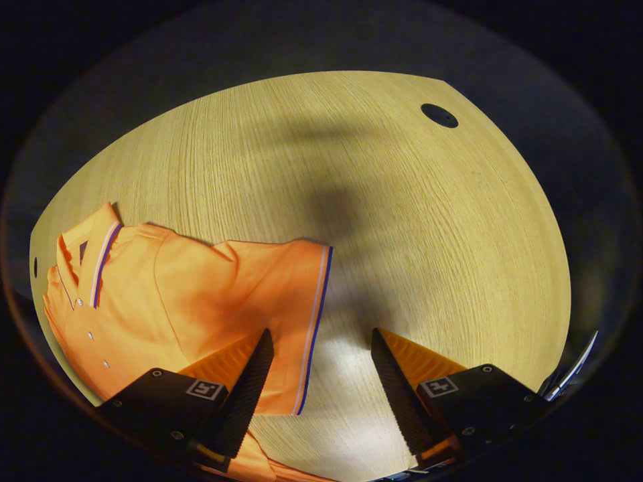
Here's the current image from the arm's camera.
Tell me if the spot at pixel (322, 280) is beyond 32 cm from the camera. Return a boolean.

false

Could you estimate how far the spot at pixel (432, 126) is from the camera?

18.8 cm

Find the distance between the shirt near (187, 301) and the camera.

13.0 cm

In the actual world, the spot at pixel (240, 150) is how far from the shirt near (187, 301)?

14.5 cm

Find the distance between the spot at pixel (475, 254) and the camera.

14.9 cm

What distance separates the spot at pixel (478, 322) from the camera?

13.5 cm

